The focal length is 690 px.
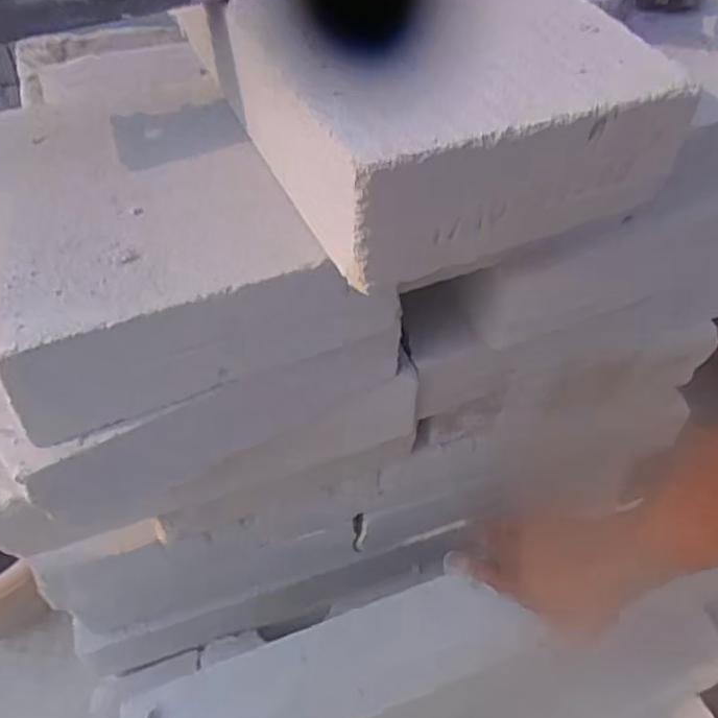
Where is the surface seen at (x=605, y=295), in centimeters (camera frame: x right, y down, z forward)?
(18.9, -4.9, 51.0)

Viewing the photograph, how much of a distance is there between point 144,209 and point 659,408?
55.3 cm

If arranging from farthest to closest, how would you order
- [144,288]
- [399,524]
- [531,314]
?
[399,524]
[531,314]
[144,288]

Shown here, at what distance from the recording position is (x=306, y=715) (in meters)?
0.503

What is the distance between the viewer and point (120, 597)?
641 mm

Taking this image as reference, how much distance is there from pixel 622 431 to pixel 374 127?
1.775 feet

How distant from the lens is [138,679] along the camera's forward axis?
2.455 feet

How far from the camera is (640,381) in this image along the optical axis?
65.4 centimetres

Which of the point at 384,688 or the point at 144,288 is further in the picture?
the point at 384,688

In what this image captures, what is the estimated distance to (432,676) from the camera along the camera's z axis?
51.3 centimetres

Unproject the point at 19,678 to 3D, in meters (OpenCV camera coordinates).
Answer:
(-0.428, 0.406, 0.954)

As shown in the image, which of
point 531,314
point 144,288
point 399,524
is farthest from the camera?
point 399,524

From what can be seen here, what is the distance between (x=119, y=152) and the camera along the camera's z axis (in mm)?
410

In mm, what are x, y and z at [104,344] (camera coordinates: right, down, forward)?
(-117, -8, 337)

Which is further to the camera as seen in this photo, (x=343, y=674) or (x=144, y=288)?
(x=343, y=674)

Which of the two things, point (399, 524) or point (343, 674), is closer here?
point (343, 674)

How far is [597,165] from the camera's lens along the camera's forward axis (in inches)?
13.37

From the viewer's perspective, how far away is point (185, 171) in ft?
1.310

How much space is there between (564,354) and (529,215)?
0.247 m

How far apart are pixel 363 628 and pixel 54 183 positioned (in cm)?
36.9

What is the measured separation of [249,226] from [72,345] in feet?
0.346

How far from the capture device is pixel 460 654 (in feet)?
1.695

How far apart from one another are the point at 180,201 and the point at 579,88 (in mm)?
216
